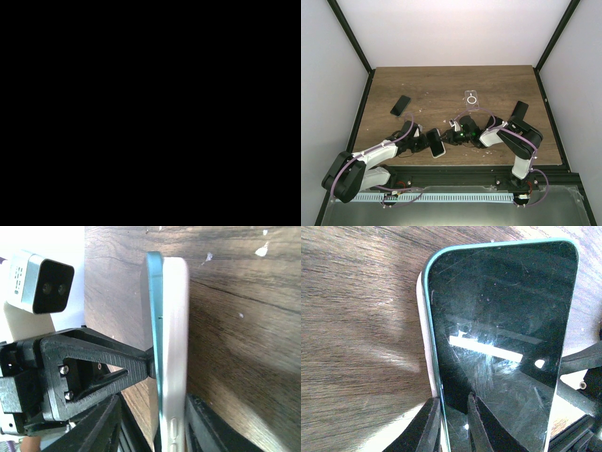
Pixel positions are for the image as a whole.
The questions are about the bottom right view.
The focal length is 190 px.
Report the distance the phone at (503,320) lies ahead of the fingertips along the gripper's heading. A rough figure will do. Use a full sentence. Along where the gripper points, the separation between its tips and the phone at (503,320) is 0.01 m.
Aligning with the phone at (503,320). Lateral correction? Vertical correction? A rough figure will do. Use a full sentence. Centering the claw on the phone at (503,320) means moving it 0.02 m right and 0.04 m up.
